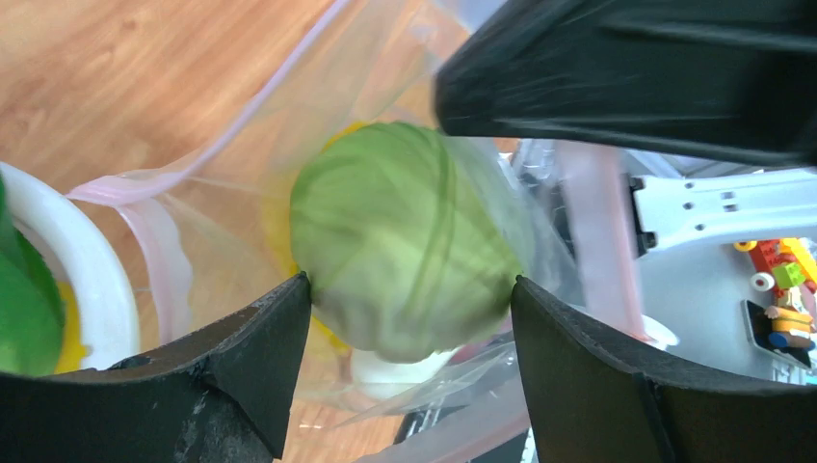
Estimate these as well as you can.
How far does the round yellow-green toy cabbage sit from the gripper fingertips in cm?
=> 2.3 centimeters
